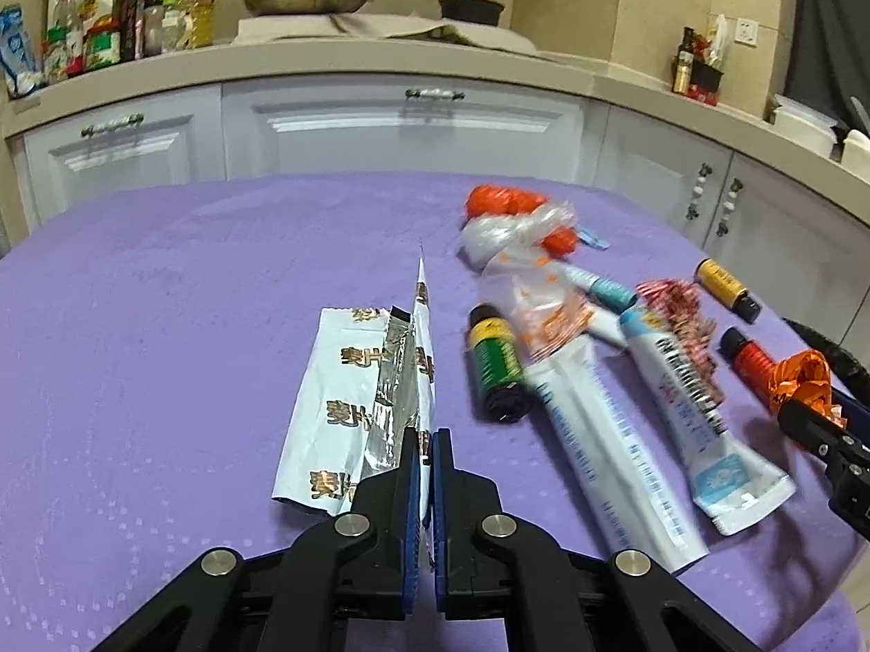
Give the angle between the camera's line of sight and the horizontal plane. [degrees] 36
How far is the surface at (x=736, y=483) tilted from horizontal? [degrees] 39
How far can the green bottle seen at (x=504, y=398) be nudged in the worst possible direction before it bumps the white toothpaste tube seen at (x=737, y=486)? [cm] 6.1
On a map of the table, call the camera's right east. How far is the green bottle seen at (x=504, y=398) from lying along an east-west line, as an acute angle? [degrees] 83
